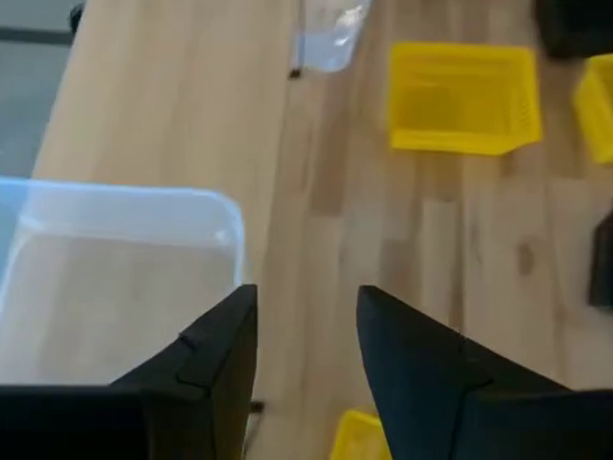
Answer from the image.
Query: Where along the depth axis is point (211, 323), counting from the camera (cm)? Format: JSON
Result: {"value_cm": 7.9}
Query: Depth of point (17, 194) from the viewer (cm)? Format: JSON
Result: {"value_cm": 24.3}
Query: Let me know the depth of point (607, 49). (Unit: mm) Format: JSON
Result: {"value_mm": 509}
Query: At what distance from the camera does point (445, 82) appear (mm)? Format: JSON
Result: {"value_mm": 509}
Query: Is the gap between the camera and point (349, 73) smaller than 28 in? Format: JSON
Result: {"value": true}
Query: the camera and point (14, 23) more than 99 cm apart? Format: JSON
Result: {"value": true}
